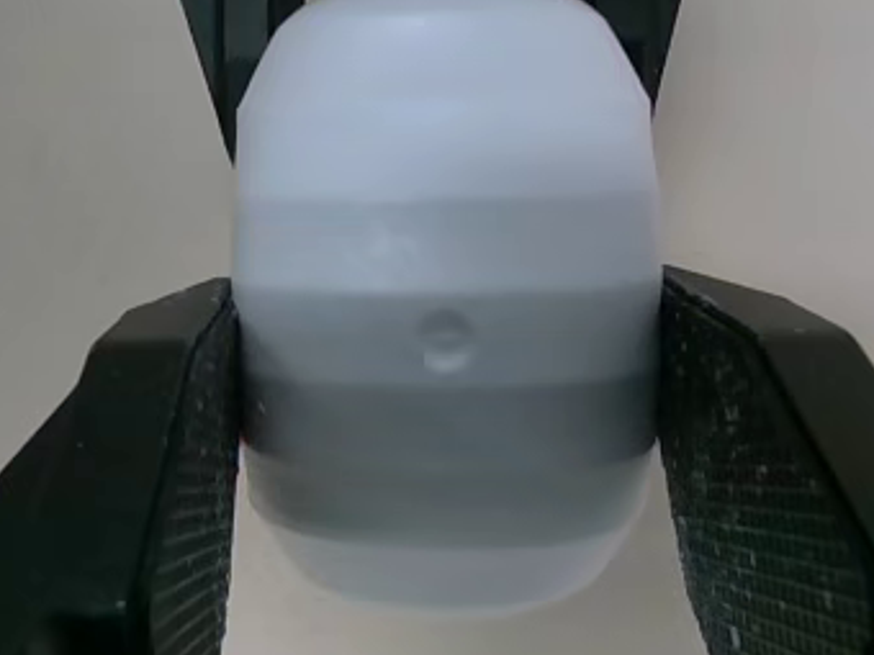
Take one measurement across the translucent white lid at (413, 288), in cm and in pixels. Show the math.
Physical size ≈ 3.9 cm
Edge pixels: (235, 284), (659, 294)
Apparent size = √((659 - 235)² + (294 - 284)²) = 424 px
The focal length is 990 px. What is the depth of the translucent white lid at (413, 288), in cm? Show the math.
Distance from the camera = focal length · physical size / apparent size = 990 · 3.9 / 424 = 9.1 cm
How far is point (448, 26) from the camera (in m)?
0.093
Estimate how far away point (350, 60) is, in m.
0.093
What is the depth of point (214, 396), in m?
0.082
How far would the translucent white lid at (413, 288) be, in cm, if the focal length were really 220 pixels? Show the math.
Distance from the camera = focal length · physical size / apparent size = 220 · 3.9 / 424 = 2.0 cm
